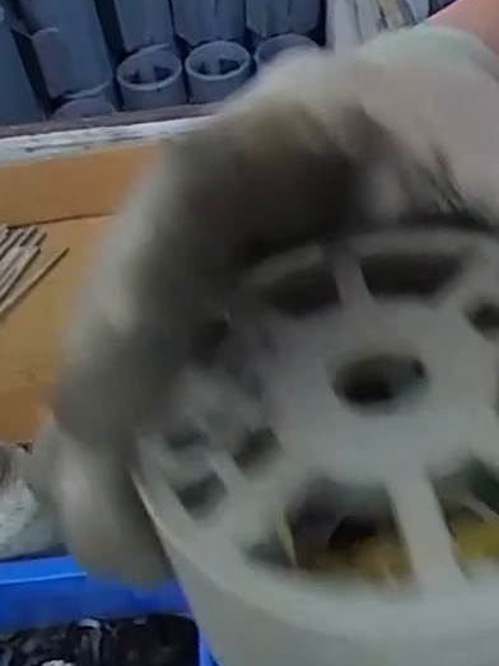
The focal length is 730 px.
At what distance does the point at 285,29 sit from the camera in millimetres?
888

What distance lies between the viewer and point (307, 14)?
0.873m

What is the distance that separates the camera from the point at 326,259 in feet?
0.478

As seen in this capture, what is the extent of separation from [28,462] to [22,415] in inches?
4.78

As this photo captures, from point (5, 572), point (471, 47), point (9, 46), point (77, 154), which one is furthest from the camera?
point (9, 46)

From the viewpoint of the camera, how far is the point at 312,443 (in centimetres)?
10.8

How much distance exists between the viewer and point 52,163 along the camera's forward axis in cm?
54.8

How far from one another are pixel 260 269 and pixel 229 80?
0.767 metres

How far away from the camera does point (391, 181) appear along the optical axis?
0.472 feet

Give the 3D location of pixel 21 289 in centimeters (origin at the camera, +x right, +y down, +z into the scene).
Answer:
(-16.3, -3.1, 53.1)

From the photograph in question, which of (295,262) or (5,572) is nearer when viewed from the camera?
(295,262)

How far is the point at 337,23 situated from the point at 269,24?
0.277 feet

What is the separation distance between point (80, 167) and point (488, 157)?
0.452 meters

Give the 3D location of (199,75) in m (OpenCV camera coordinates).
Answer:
(-0.059, -0.303, 0.862)

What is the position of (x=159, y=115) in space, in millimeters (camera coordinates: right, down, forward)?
(-65, -158, 534)

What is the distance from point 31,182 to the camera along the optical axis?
1.845 ft

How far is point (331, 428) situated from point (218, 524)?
0.022 meters

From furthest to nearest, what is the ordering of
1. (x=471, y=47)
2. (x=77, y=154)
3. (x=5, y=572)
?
(x=77, y=154) > (x=5, y=572) > (x=471, y=47)

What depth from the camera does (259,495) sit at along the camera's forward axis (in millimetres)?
105

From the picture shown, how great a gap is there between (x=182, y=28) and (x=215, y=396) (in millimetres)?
856

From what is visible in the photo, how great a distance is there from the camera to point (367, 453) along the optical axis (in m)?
0.105

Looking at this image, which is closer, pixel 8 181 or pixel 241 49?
pixel 8 181

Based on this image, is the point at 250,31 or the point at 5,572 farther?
the point at 250,31
